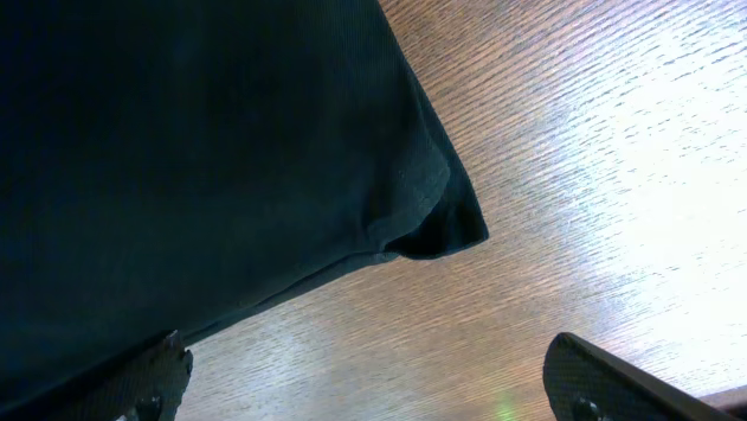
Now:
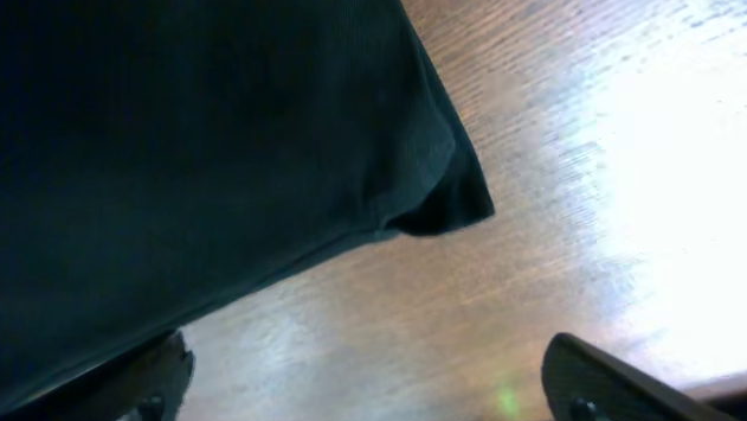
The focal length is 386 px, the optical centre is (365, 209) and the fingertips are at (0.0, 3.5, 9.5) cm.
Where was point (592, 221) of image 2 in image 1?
[582, 241]
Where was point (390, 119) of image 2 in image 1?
[388, 148]
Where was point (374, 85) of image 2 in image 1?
[373, 120]
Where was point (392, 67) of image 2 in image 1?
[390, 103]
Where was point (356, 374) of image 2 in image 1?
[357, 391]
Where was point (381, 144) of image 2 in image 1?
[380, 171]
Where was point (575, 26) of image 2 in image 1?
[559, 64]
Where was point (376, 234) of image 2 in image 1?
[376, 256]
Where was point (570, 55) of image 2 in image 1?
[555, 89]
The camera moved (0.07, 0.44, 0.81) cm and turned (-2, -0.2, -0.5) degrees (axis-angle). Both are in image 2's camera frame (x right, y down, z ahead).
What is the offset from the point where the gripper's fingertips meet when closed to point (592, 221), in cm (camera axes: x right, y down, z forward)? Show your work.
In image 1: (582, 241)
Lens distortion: small
Corrected for the turn = (582, 241) rotated by (2, 0.2, 0.5) degrees = (583, 229)
Parallax in x = 583 - 592 = -9 px, too small to triangulate
Depth by eye: about 16.2 cm
Right of the camera = (x - centre x) * depth / focal length = (592 - 365) * 16.2 / 386 = 9.5 cm
Down from the camera = (y - centre y) * depth / focal length = (221 - 209) * 16.2 / 386 = 0.5 cm
Offset = (right, down, depth) - fingertips = (9.5, 0.5, 16.2) - (0.0, 3.5, 9.5) = (9.5, -3.0, 6.7) cm
Between the fingers? no
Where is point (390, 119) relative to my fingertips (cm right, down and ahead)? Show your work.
In image 1: (388, 148)
Lens distortion: small
Corrected for the turn = (388, 148) rotated by (2, 0.2, 0.5) degrees = (390, 134)
Parallax in y = 134 - 119 = 15 px
Pixels from centre = 134 - 209 = -75 px
Depth = (focal length * move down - pixels from centre * move ahead) / parallax = (386 * 0.44 - (-75) * 0.81) / 15 = (169.84 - (-60.75)) / 15 = 230.59 / 15 = 15.4 cm
Right of the camera = (x - centre x) * depth / focal length = (390 - 365) * 15.4 / 386 = 1.0 cm
Down from the camera = (y - centre y) * depth / focal length = (119 - 209) * 15.4 / 386 = -3.6 cm
Offset = (right, down, depth) - fingertips = (1.0, -3.6, 15.4) - (0.0, 3.5, 9.5) = (1.0, -7.1, 5.9) cm
Between the fingers? no
